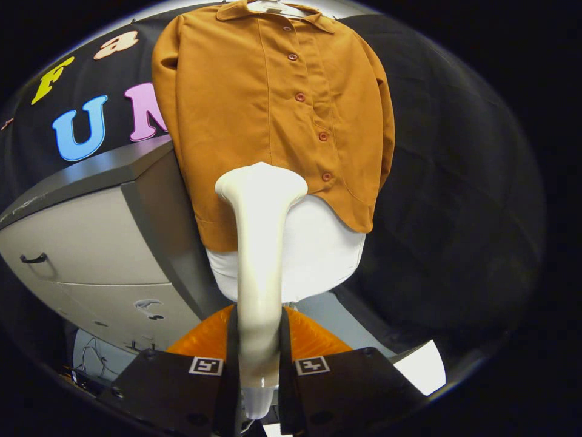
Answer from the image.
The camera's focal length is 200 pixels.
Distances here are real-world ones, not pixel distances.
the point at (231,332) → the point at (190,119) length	30 cm
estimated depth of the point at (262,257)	13 cm
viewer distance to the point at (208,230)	33 cm
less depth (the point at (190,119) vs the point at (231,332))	the point at (231,332)
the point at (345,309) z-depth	82 cm
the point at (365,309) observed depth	83 cm
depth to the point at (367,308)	84 cm
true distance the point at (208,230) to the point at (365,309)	87 cm
